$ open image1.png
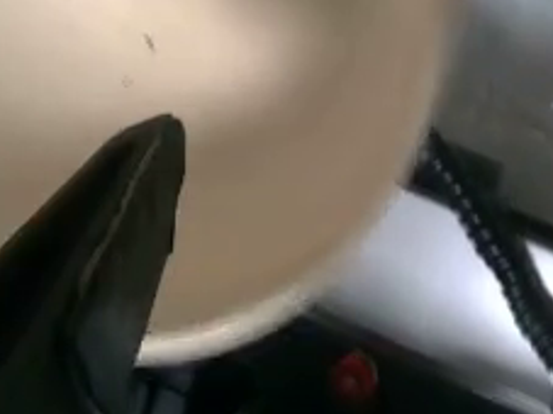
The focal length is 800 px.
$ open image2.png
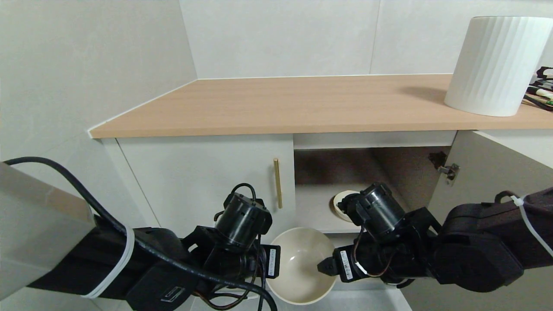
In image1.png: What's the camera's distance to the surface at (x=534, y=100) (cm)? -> 64.1 centimetres.
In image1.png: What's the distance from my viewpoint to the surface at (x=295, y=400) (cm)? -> 51.9 centimetres.
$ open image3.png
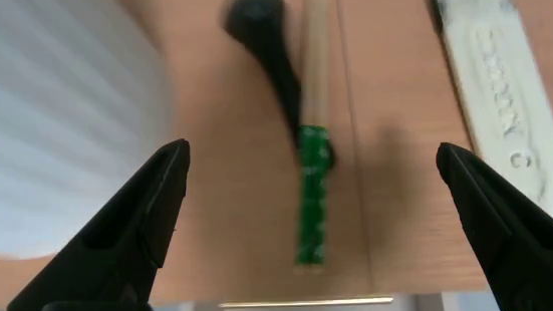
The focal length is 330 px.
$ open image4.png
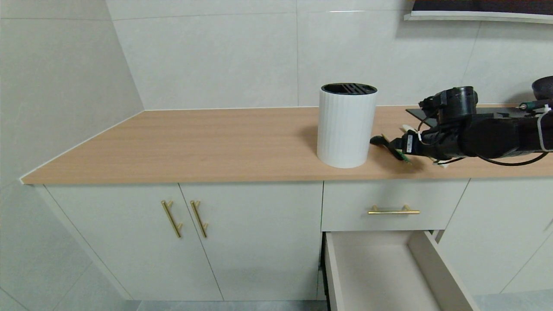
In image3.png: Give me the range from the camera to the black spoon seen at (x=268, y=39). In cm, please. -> 22.4 centimetres.
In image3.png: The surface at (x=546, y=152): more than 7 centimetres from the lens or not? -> Yes.
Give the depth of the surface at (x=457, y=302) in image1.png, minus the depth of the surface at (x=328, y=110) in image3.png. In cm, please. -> 24.1 centimetres.
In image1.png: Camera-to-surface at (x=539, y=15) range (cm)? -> 62.7 centimetres.
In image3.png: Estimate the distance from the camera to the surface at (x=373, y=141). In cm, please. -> 20.7 centimetres.
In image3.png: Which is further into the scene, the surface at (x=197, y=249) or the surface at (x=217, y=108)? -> The surface at (x=217, y=108).
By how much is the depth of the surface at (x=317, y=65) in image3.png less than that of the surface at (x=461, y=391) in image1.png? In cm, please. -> 25.6 centimetres.
